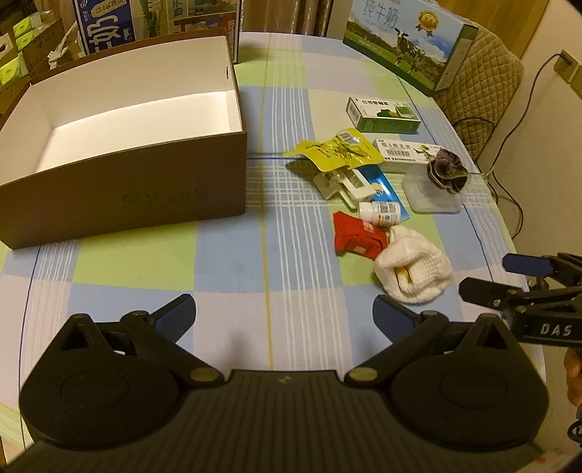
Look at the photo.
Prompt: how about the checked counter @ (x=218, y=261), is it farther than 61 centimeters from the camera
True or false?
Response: False.

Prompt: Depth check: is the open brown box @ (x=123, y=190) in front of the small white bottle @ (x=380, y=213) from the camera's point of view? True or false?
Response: True.

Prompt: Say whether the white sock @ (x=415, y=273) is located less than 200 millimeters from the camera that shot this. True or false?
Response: False.

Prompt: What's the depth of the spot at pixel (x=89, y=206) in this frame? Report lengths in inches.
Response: 8.4 inches.

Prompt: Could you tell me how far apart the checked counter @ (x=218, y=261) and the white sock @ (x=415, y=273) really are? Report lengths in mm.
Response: 195 millimeters.

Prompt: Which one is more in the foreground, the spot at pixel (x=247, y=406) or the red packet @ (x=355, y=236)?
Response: The spot at pixel (x=247, y=406).

